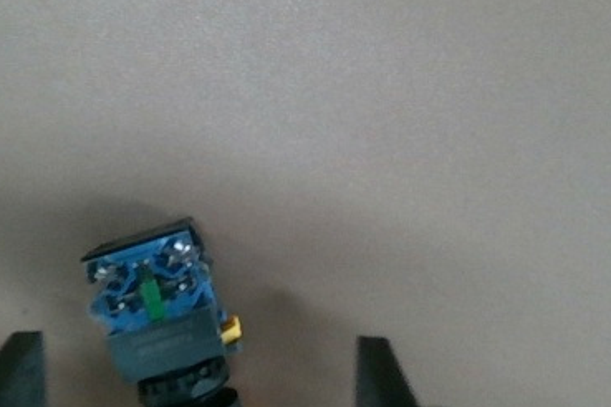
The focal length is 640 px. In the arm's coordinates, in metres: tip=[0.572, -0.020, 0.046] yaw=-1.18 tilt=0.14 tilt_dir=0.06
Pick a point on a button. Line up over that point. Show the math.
Button: at (163, 366)
Going straight down, the gripper lands at: (206, 332)
Offset right in the picture ~ -0.013 m
Offset up in the picture ~ -0.010 m
Picture right, in the arm's axes = (cos(yaw), sin(yaw)) = (cos(-1.18), sin(-1.18)) = (0.381, -0.925)
Picture up, in the arm's axes = (-sin(yaw), cos(yaw)) = (0.925, 0.381)
Move = offset right * picture right + offset up * picture up = -0.013 * (0.381, -0.925) + (-0.010) * (0.925, 0.381) = (-0.014, 0.008) m
Target = tip + move = (0.572, -0.020) + (-0.014, 0.008) = (0.558, -0.012) m
Distance to move = sqrt((-0.014)**2 + 0.008**2) = 0.016 m
Already lined up (within 0.02 m)? 0.016 < 0.02, so yes
